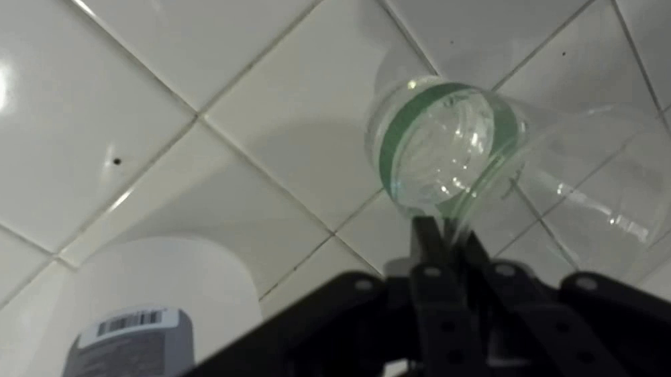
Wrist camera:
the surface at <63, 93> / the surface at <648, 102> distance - 35.9 cm.
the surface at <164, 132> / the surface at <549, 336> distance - 22.1 cm.
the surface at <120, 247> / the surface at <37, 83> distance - 9.5 cm.
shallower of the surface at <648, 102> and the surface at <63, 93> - The surface at <63, 93>.
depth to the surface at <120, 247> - 27.9 cm.
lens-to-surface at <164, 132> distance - 26.1 cm.
